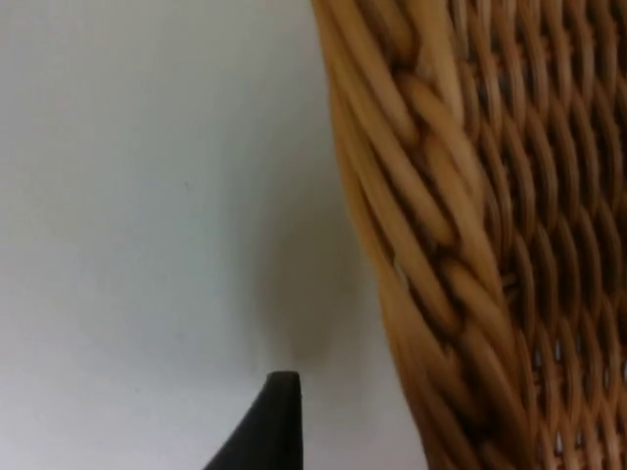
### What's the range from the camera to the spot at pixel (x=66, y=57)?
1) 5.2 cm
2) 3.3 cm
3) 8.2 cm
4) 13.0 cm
4) 13.0 cm

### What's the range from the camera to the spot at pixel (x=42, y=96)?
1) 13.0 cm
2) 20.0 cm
1) 13.0 cm

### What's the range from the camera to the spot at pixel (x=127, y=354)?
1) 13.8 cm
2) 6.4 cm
1) 13.8 cm

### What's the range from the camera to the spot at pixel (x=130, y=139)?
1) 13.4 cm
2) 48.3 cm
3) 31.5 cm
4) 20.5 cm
1) 13.4 cm

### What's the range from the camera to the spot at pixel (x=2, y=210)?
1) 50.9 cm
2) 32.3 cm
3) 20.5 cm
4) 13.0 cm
4) 13.0 cm

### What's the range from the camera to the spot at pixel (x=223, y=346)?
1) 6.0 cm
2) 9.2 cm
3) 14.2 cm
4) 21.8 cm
3) 14.2 cm

